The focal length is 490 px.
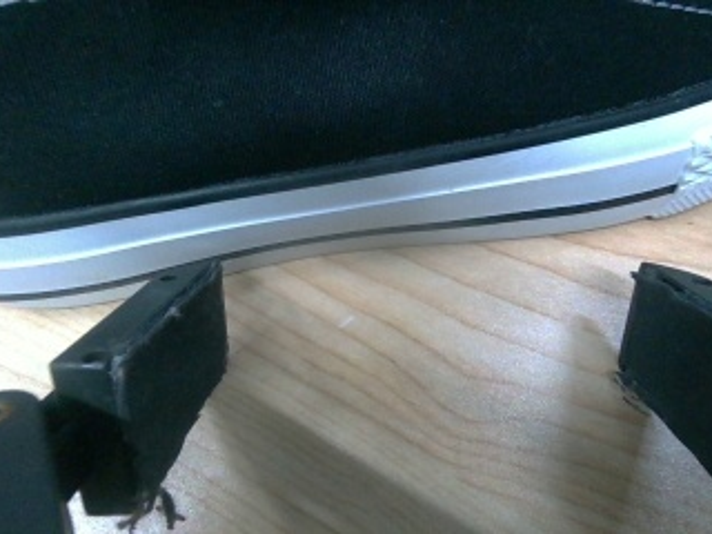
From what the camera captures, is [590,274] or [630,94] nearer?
[630,94]

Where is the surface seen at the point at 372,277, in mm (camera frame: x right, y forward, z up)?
(4, 110, -2)

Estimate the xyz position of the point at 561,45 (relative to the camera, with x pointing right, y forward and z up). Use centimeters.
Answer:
(3.6, 8.3, 3.9)

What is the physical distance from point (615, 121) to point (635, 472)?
66 mm

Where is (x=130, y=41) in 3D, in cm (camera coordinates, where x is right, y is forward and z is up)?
(-3.4, 7.4, 3.4)

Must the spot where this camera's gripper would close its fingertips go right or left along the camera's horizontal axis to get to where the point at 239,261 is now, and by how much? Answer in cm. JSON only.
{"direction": "left", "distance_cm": 3.9}

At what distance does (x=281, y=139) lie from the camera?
0.268 ft

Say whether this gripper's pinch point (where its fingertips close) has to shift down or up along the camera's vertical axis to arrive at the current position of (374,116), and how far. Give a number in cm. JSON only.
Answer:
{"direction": "up", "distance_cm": 3.2}

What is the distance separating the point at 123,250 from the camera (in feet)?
0.30

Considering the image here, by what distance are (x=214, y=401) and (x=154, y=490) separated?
3.4 centimetres

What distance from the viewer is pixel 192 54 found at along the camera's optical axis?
0.08 m

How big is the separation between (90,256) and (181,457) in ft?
0.14

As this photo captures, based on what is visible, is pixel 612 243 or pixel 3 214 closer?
pixel 3 214

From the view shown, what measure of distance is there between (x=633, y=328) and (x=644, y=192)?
0.03 meters

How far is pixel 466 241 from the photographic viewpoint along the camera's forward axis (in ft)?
0.36

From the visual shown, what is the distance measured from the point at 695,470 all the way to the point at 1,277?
13.6 cm

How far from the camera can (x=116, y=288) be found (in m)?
0.10

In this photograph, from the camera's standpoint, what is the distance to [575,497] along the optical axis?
0.09 meters

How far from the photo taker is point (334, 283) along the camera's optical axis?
0.360ft

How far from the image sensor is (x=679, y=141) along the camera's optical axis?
89 millimetres

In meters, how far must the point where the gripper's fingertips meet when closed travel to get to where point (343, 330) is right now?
0.02

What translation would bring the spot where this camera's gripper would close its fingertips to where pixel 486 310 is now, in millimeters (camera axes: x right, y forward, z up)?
(15, -7, -3)

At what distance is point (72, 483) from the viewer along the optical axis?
0.195 feet

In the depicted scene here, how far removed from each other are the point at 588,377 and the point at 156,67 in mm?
98

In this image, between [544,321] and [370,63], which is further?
[544,321]
